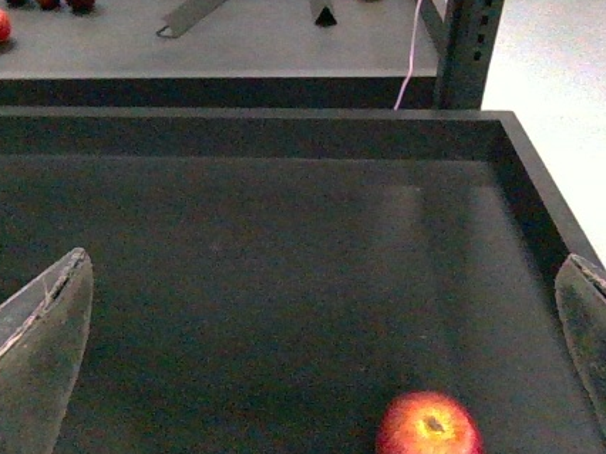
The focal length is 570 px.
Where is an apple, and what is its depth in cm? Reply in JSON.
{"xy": [430, 440], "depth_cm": 41.4}
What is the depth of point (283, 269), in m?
0.645
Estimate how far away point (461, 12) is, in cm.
74.4
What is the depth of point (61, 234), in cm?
69.8
